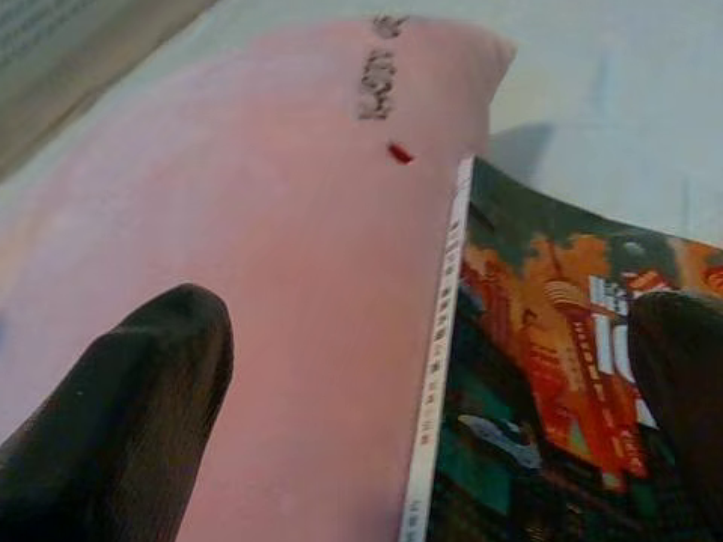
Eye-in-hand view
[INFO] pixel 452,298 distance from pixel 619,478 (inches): 2.7
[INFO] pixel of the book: 567,398
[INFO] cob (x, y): No cob in view.
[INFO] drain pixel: Not in the image.
